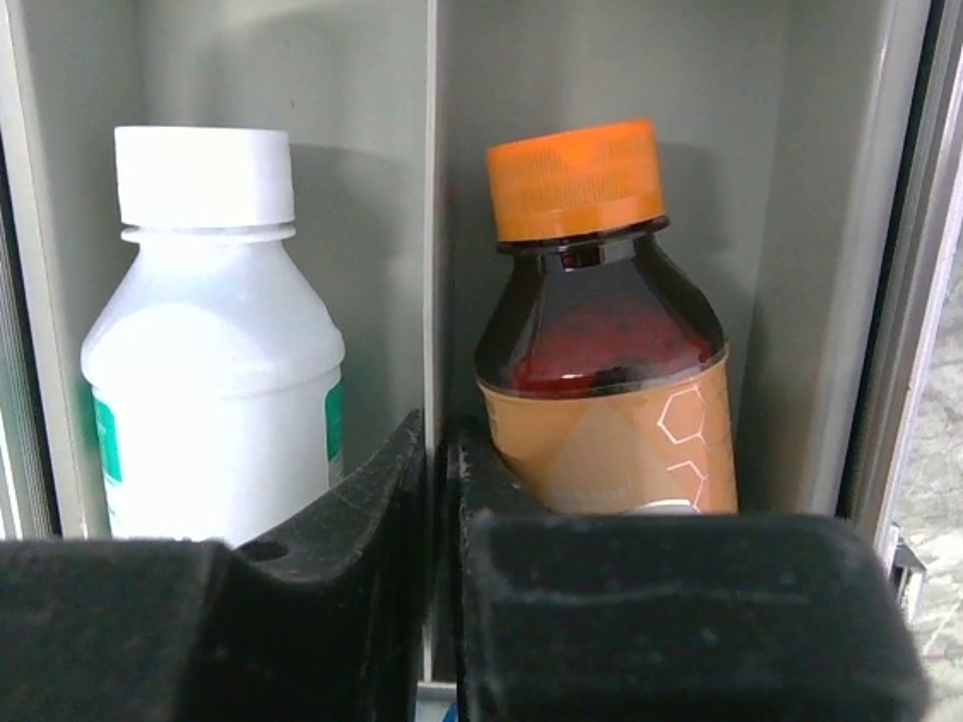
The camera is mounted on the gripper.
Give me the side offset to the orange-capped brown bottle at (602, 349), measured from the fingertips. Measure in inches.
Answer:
0.9 inches to the right.
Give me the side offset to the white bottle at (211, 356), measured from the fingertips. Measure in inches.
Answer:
1.5 inches to the left.
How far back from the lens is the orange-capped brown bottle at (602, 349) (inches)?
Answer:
4.1 inches.
